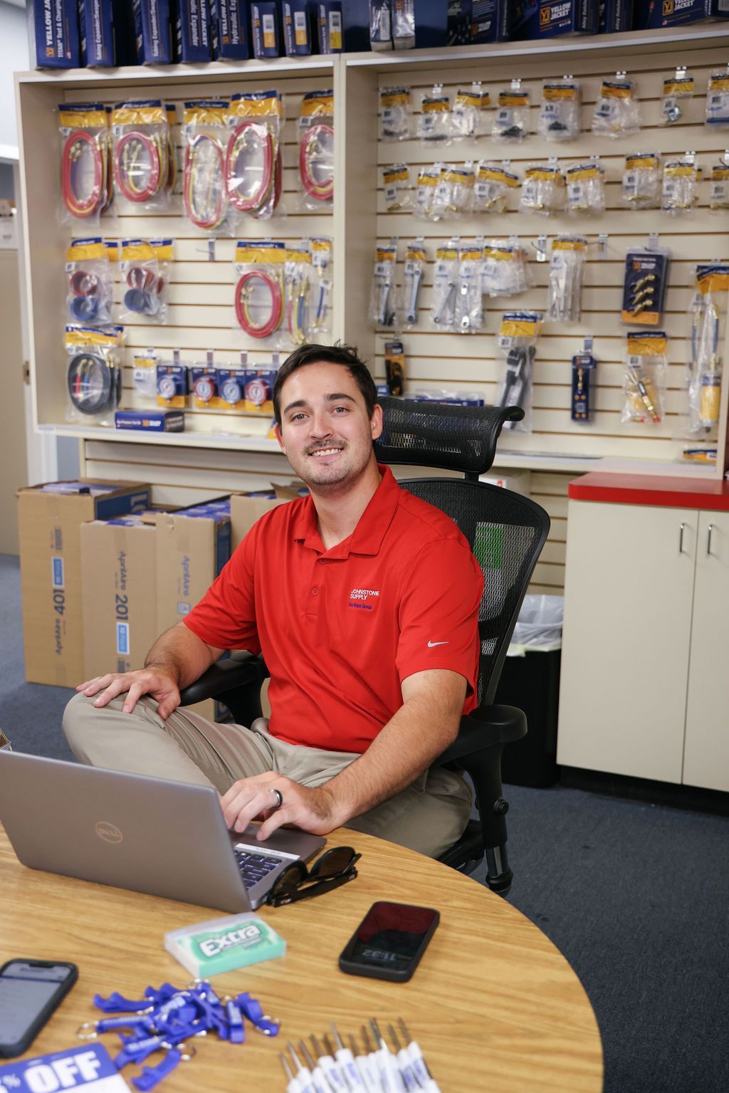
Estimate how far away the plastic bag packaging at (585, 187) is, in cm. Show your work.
Edges: (588, 161), (588, 214)
True span ≈ 17.4 cm
Span in the image = 214 - 161 = 53 px
Focal length ≈ 1050 px
Depth = focal length × true span / span in the image = 1050 × 17.4 / 53 = 344.7 cm
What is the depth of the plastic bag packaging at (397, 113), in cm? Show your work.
Edges: (395, 86), (395, 140)
True span ≈ 18.7 cm
Span in the image = 140 - 86 = 54 px
Depth = focal length × true span / span in the image = 1050 × 18.7 / 54 = 363.6 cm
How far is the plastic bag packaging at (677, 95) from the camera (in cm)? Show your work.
Edges: (679, 68), (673, 125)
True span ≈ 17.8 cm
Span in the image = √((679 - 673)² + (125 - 68)²) = 57 px
Depth = focal length × true span / span in the image = 1050 × 17.8 / 57 = 327.9 cm
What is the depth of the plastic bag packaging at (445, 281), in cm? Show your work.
Edges: (450, 241), (444, 330)
True span ≈ 31.3 cm
Span in the image = √((450 - 444)² + (330 - 241)²) = 89 px
Depth = focal length × true span / span in the image = 1050 × 31.3 / 89 = 369.3 cm
